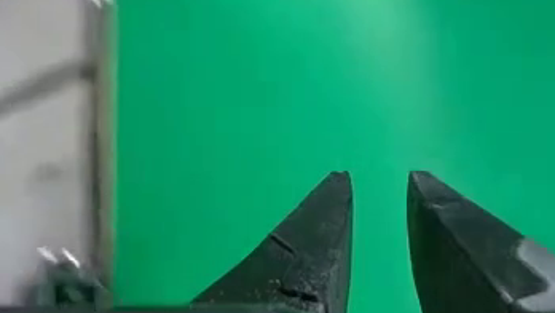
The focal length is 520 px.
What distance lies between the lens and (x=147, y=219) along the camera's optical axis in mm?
407

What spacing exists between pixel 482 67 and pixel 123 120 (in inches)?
11.70

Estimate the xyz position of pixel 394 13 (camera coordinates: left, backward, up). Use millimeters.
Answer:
(-85, -363, 103)

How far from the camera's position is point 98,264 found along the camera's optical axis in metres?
0.415

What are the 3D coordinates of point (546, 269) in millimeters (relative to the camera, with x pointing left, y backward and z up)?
(-35, -65, -15)

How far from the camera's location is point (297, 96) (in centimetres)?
37.9

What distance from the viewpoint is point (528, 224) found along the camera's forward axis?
10.82 inches

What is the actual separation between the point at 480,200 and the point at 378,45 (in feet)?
0.437

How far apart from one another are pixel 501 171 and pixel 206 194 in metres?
0.206

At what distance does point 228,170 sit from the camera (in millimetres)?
387

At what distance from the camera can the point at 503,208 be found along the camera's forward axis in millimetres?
284

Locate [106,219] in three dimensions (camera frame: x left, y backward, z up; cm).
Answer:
(13.2, -42.9, -4.8)

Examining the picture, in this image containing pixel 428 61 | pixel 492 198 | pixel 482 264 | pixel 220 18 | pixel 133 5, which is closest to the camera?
pixel 482 264

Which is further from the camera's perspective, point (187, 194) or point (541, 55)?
point (187, 194)

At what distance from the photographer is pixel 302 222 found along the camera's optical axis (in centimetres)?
8.2

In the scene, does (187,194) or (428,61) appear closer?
(428,61)

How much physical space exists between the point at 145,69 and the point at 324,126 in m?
0.192

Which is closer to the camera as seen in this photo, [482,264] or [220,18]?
[482,264]

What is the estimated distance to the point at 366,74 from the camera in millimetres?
357

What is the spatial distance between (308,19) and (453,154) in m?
0.163

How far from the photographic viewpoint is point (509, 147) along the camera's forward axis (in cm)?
29.3

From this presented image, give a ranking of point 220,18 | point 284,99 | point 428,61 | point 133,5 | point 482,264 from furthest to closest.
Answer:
point 133,5 > point 220,18 > point 284,99 > point 428,61 > point 482,264

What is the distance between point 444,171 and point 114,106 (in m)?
0.297
